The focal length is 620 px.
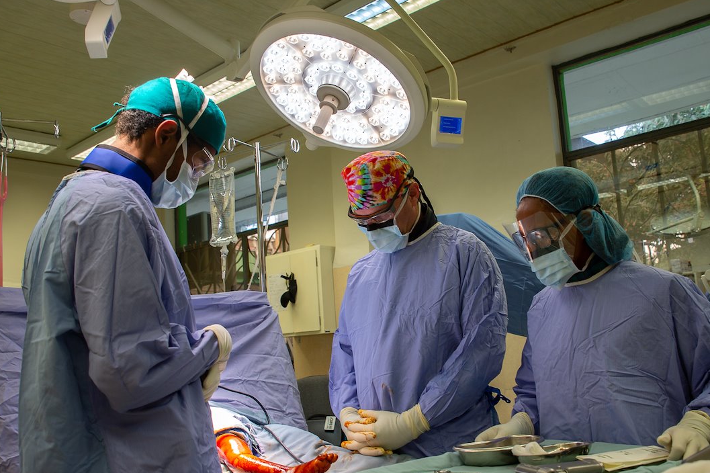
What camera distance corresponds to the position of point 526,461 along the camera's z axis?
1089 mm

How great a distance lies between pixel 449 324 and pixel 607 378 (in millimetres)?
500

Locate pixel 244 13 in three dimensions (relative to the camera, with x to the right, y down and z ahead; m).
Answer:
(-0.75, -1.51, 4.22)

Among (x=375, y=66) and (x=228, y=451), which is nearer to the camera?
(x=375, y=66)

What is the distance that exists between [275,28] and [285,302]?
167 inches

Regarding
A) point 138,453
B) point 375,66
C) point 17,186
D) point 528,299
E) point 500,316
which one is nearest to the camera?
point 138,453

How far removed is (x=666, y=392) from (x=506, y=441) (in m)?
0.48

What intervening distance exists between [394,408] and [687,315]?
848 millimetres

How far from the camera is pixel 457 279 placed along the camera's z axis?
194 centimetres

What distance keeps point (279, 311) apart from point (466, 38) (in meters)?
2.81

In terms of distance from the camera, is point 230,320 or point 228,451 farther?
point 230,320

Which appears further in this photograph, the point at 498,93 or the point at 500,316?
the point at 498,93

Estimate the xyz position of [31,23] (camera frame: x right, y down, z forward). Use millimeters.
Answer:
(-2166, -1423, 4181)

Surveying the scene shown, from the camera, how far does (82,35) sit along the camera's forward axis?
437cm

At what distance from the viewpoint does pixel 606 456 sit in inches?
42.3

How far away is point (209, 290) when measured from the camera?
7024 mm

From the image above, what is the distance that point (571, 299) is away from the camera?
5.66ft

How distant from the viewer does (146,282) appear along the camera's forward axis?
4.21 feet

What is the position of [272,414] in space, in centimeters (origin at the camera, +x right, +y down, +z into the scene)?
(-33, 71, 249)

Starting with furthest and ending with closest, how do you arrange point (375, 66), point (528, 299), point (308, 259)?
point (308, 259) → point (528, 299) → point (375, 66)

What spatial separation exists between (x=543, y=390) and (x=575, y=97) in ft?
11.7

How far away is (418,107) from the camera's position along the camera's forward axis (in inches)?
61.2

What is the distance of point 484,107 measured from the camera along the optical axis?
16.1 feet
